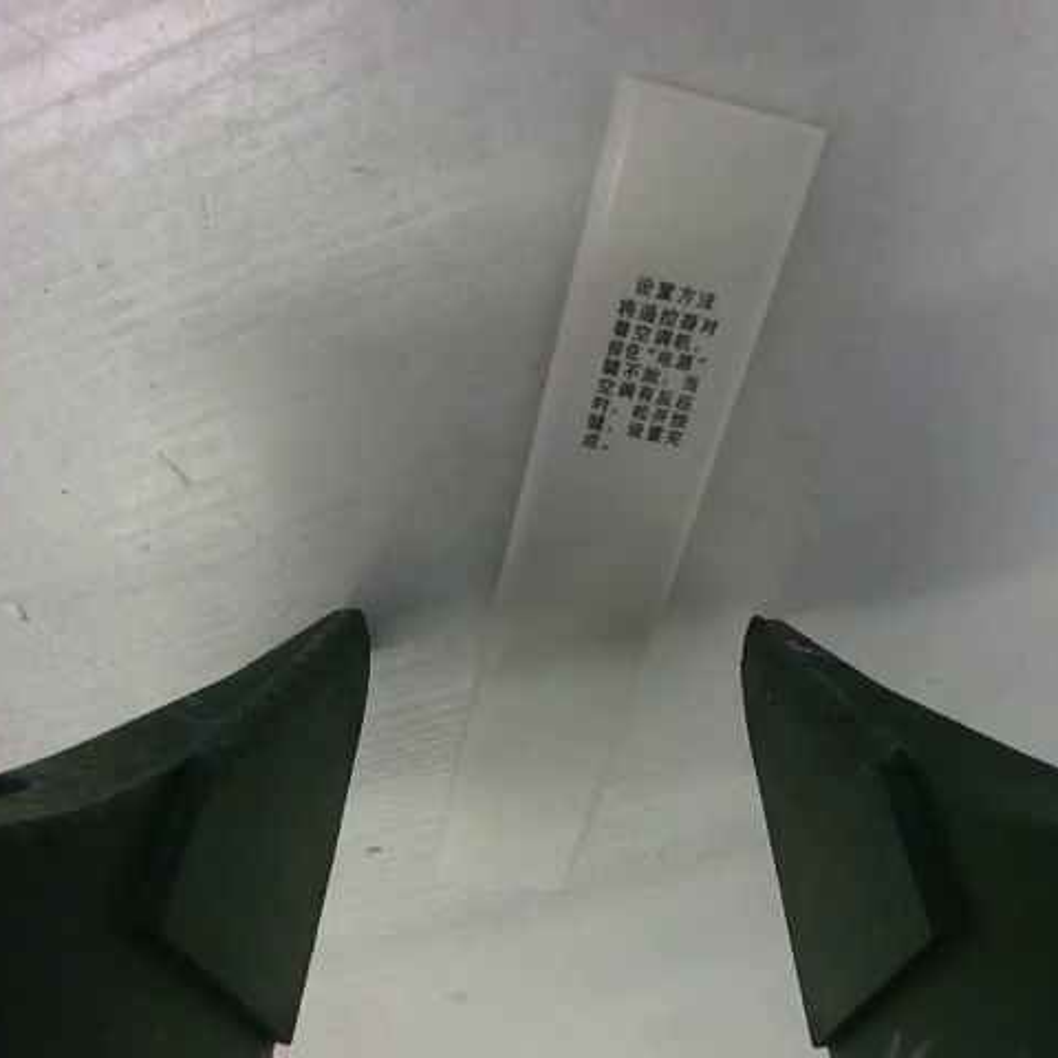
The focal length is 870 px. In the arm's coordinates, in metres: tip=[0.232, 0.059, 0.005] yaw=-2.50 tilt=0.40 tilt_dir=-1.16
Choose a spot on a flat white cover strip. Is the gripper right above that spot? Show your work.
Flat white cover strip: pixel (640, 419)
Where the gripper would land: (549, 620)
Gap right in the image ≈ 0.014 m
Gap up in the image ≈ 0.037 m
Image right, in the arm's axes = (cos(yaw), sin(yaw)) = (cos(-2.50), sin(-2.50)) = (-0.801, -0.598)
Image up, in the arm's axes = (-sin(yaw), cos(yaw)) = (0.598, -0.801)
Move = gap right · image right + gap up · image up = 0.014 · (-0.801, -0.598) + 0.037 · (0.598, -0.801) = (0.011, -0.038) m
New position = tip + move = (0.232, 0.059) + (0.011, -0.038) = (0.243, 0.021) m
Distance to move = √(0.011² + (-0.038)²) = 0.040 m
Lined up (within 0.02 m)? 0.040 ≥ 0.02, so no
